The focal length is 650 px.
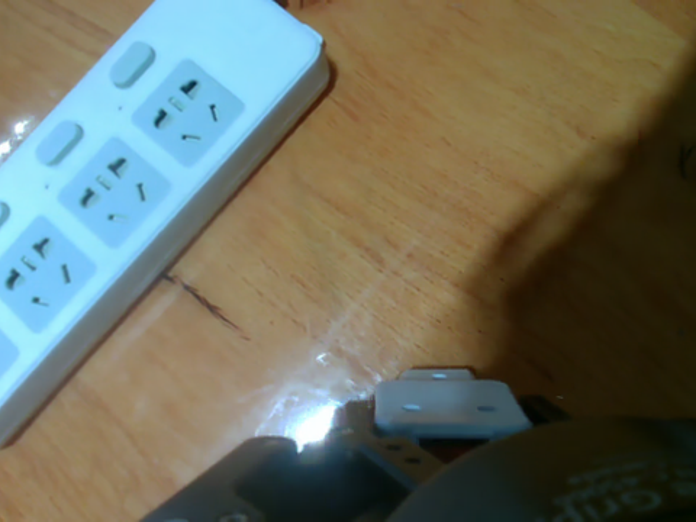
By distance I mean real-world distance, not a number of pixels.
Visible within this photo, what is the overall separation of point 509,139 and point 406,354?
99 mm

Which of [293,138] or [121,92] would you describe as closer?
[121,92]

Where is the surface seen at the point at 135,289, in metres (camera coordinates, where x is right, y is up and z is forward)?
(-0.086, -0.011, 0.264)

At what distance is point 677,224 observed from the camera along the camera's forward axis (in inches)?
10.29

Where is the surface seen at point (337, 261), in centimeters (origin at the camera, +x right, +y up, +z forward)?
(-0.5, 0.0, 27.1)

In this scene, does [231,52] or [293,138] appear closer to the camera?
[231,52]

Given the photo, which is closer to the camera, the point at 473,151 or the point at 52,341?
the point at 52,341

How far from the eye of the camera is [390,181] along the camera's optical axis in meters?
0.276

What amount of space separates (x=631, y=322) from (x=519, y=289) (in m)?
0.043

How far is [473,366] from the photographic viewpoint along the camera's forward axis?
25.7 centimetres

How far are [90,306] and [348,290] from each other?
0.328 ft

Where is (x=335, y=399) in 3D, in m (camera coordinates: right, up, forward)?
(-0.005, -0.055, 0.260)

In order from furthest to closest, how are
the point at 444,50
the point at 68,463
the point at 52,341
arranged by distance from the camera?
the point at 444,50, the point at 68,463, the point at 52,341

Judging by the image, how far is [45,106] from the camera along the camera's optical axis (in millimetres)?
298

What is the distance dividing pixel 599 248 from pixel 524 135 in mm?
55

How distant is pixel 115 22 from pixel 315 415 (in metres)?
0.201

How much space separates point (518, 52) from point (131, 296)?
0.192 meters

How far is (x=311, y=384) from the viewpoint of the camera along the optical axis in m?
0.262

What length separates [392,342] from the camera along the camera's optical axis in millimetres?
262

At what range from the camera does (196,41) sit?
0.262 metres

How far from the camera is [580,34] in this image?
0.282m

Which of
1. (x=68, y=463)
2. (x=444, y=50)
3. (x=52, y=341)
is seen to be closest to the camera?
(x=52, y=341)

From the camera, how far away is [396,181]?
276 mm
